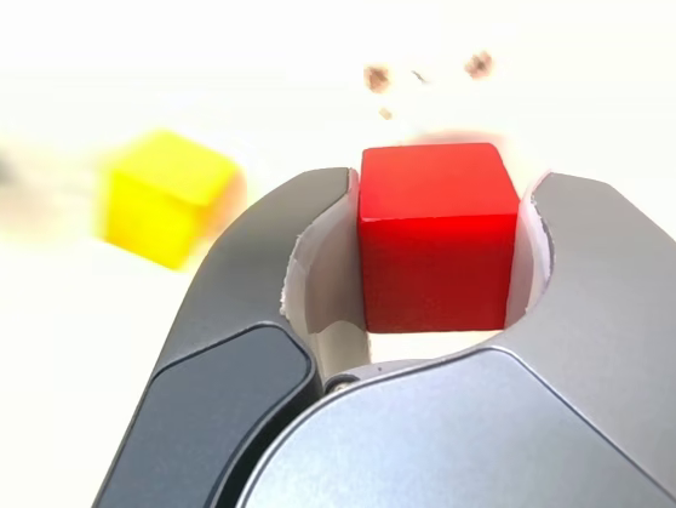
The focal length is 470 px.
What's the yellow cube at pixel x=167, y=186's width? 5 cm
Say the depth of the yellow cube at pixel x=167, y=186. 19 cm
